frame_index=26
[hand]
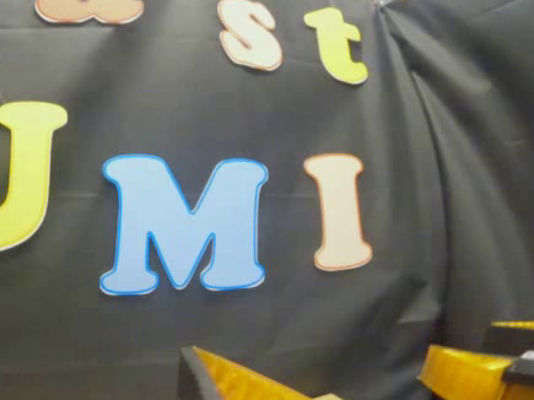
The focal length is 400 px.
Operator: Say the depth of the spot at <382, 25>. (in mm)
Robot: 1357
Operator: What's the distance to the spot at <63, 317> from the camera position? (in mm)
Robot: 597
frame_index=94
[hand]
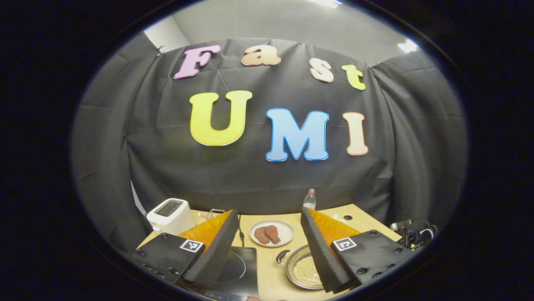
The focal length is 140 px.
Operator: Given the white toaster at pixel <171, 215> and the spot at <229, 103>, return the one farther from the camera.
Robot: spot at <229, 103>
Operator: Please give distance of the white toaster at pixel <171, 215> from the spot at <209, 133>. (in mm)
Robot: 451
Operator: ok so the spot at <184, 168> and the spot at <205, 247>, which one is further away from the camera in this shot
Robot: spot at <184, 168>
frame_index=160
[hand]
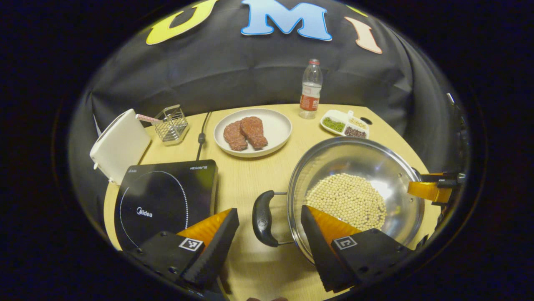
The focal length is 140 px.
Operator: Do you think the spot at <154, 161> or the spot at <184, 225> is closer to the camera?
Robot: spot at <184, 225>
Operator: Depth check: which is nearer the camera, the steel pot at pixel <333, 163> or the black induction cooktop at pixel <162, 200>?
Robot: black induction cooktop
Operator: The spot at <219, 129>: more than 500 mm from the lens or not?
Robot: no
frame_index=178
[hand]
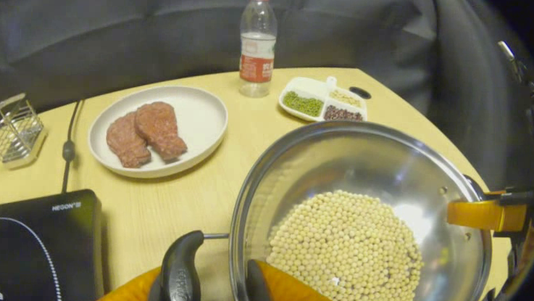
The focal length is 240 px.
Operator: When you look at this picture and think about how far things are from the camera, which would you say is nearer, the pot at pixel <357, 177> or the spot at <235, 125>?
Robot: pot at pixel <357, 177>
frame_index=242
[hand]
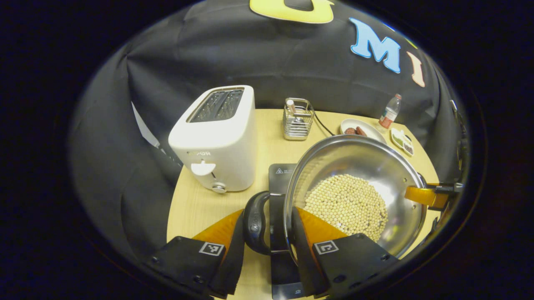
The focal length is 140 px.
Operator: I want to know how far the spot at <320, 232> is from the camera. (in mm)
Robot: 83
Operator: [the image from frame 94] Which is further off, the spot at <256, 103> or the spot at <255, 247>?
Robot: spot at <256, 103>
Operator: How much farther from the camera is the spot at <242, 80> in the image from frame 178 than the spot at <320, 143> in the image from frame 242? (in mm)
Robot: 191
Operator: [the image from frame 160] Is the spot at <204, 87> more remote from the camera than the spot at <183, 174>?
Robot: yes
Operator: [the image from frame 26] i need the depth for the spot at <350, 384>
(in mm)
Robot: 959
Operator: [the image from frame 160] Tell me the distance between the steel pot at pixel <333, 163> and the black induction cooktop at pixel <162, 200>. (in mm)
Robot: 306
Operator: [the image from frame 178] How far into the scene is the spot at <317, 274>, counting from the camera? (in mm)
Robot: 173
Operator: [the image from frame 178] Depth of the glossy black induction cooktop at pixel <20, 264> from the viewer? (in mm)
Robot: 80
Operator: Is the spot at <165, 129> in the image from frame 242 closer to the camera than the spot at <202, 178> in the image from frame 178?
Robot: no
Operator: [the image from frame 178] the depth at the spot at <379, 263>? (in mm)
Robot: 185
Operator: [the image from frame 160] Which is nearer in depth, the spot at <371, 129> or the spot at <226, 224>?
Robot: spot at <226, 224>
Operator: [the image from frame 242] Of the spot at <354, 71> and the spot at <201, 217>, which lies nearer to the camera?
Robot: spot at <201, 217>
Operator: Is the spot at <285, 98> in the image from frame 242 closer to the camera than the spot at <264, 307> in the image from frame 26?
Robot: yes
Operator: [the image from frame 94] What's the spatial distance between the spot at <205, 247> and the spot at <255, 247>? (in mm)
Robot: 489
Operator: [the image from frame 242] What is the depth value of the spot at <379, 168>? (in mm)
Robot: 194
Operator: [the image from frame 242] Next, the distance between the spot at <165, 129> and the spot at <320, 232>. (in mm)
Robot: 708
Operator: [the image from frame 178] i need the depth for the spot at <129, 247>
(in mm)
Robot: 167
